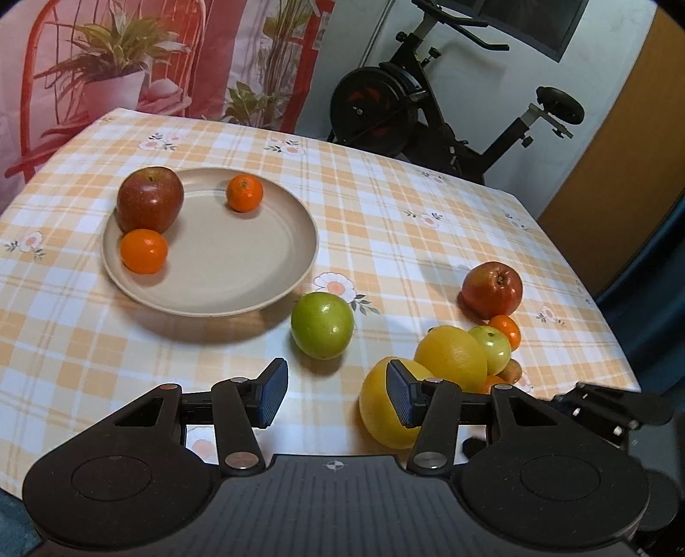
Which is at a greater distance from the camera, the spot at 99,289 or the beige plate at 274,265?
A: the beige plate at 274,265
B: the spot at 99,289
A
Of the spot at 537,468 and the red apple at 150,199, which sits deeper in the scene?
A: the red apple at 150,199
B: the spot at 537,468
A
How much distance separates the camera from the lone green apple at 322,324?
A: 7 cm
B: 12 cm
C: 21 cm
C
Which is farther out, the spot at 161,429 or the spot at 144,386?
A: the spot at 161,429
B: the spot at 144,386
B
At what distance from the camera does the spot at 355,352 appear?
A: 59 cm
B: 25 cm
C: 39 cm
B
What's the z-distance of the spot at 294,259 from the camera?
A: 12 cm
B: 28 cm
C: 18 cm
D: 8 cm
B
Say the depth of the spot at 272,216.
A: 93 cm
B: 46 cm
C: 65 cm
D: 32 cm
D
